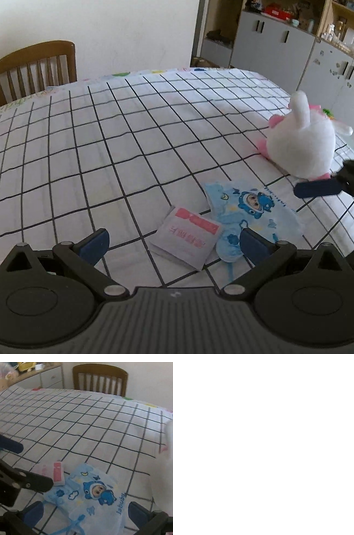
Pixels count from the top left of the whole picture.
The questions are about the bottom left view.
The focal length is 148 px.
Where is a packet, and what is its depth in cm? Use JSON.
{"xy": [52, 472], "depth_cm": 21.4}
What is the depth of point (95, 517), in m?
0.170
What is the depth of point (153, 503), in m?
0.184
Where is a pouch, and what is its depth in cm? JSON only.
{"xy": [89, 500], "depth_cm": 18.5}
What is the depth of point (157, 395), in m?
0.926
